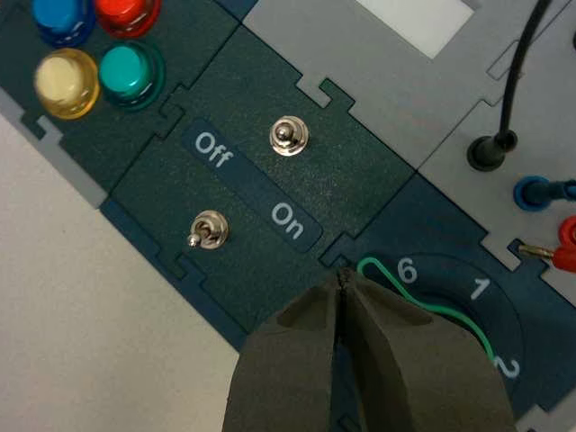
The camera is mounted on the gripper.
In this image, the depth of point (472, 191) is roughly 14 centimeters.
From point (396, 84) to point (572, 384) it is 13 centimeters.
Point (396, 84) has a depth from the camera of 15 centimeters.
